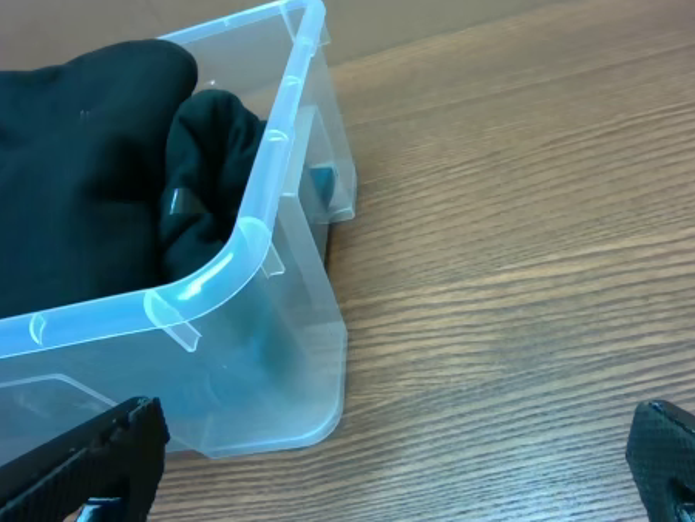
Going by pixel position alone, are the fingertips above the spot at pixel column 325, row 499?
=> Yes.
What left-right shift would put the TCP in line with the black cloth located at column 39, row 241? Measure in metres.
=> The side-to-side move that centers the gripper on the black cloth located at column 39, row 241 is 0.145 metres to the left.
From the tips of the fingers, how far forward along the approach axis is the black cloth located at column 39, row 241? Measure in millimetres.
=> Along the gripper's pointing direction, the black cloth located at column 39, row 241 lies ahead of the fingertips by 109 millimetres.
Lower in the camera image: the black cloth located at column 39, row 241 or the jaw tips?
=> The jaw tips are lower in the camera image.
